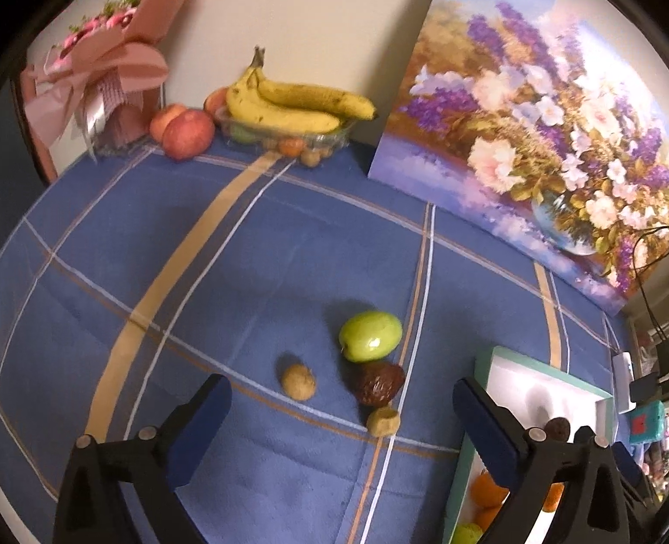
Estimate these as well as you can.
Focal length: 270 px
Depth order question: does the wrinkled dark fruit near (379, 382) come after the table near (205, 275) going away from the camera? No.
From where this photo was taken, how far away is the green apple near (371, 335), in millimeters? 188 mm.
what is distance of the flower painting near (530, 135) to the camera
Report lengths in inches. 9.4 in.
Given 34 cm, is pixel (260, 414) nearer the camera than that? Yes.
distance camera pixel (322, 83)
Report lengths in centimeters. 33.3 cm.
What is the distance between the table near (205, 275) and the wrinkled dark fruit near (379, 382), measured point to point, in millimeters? 174 mm.
